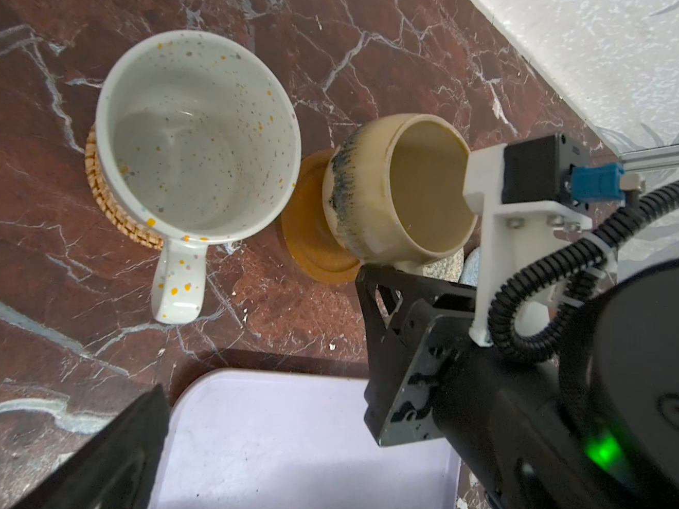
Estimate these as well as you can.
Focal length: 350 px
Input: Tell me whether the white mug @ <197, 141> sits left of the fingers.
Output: Yes.
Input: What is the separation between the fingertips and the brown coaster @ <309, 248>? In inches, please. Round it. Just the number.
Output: 8
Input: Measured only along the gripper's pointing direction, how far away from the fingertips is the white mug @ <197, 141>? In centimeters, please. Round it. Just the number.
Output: 17
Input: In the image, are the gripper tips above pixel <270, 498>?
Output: Yes.
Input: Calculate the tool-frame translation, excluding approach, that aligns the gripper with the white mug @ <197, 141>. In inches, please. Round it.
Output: left 3; up 1
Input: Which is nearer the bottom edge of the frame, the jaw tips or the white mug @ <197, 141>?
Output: The jaw tips.
